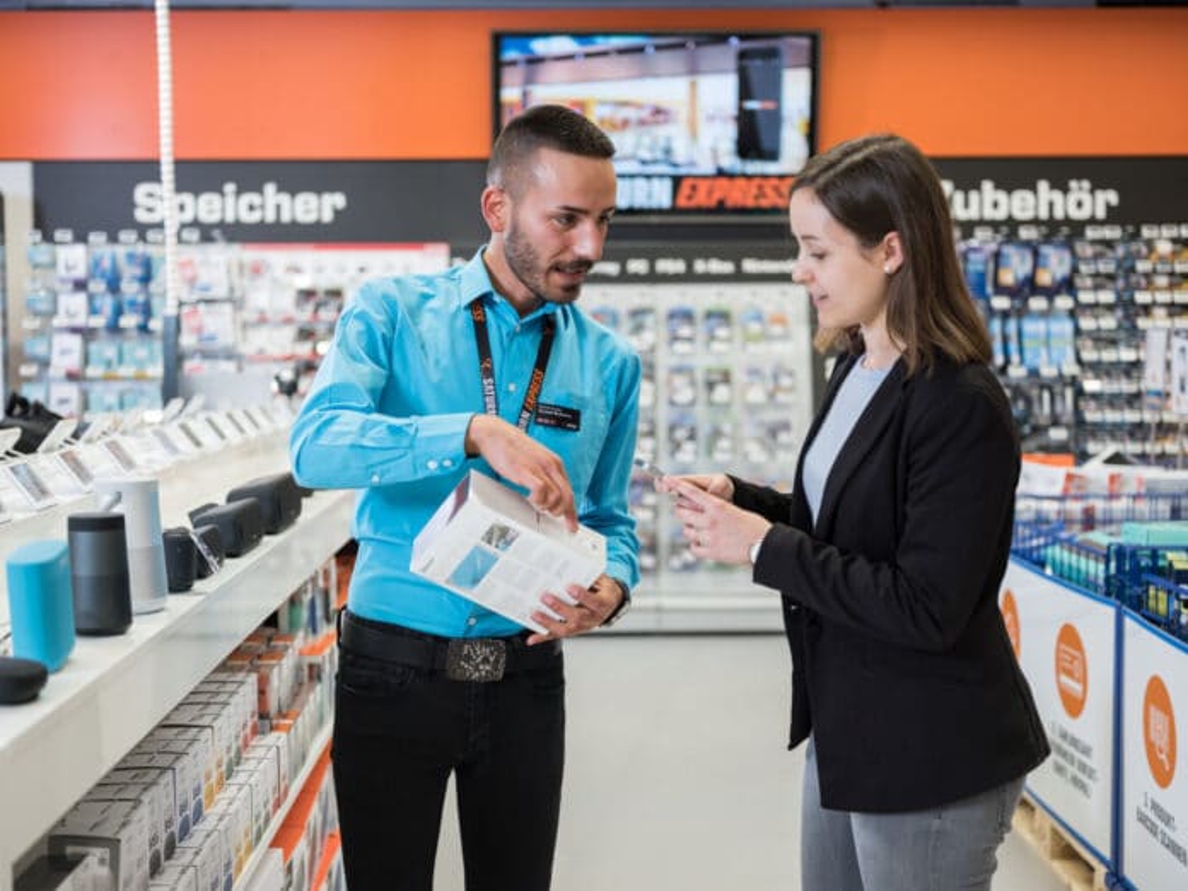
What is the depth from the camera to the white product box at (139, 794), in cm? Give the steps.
Edges: (150, 766), (150, 872)
Real size across the view ≈ 19.1 cm
Size in the image = 872 − 766 = 106 px
Focal length ≈ 1260 px
Distance from the camera = focal length × real size / size in the image = 1260 × 19.1 / 106 = 227.0 cm
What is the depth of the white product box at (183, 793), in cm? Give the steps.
Edges: (131, 752), (193, 825)
Real size across the view ≈ 17.9 cm
Size in the image = √((193 − 131)² + (825 − 752)²) = 96 px
Distance from the camera = focal length × real size / size in the image = 1260 × 17.9 / 96 = 234.9 cm
